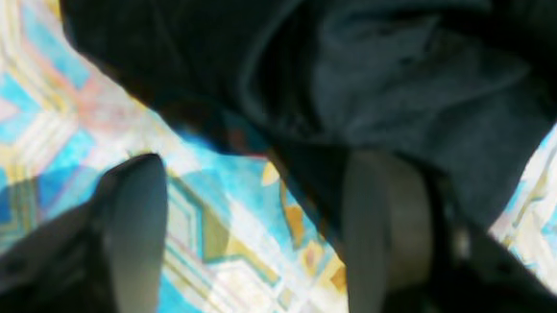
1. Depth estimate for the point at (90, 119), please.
Around 13.9 centimeters
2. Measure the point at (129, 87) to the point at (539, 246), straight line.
Around 23.8 centimeters
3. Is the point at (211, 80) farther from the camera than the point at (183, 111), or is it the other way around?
The point at (183, 111)
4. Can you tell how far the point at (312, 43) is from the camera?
Around 13.7 centimeters
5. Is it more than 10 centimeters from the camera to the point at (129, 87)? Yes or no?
Yes
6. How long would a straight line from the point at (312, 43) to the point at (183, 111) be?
Around 4.3 centimeters
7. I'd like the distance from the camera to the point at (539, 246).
Around 28.2 centimeters
